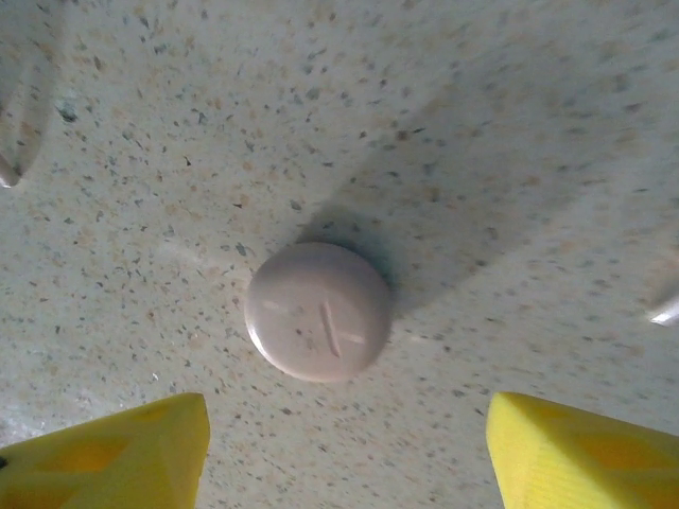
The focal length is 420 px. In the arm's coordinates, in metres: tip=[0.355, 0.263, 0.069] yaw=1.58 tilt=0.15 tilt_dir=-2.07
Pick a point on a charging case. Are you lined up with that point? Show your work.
Charging case: at (319, 310)
Spot straight below the gripper: (362, 325)
Offset right in the picture ≈ -0.013 m
Offset up in the picture ≈ 0.004 m
Picture right, in the arm's axes = (cos(yaw), sin(yaw)) = (cos(1.58), sin(1.58)) = (-0.009, 1.000)
Picture up, in the arm's axes = (-sin(yaw), cos(yaw)) = (-1.000, -0.009)
Move = offset right × picture right + offset up × picture up = -0.013 × (-0.009, 1.000) + 0.004 × (-1.000, -0.009) = (-0.004, -0.013) m
Target = tip + move = (0.355, 0.263) + (-0.004, -0.013) = (0.351, 0.250) m
Length of the move = √((-0.004)² + (-0.013)²) = 0.014 m
Lined up (within 0.02 m)? 0.014 < 0.02, so yes
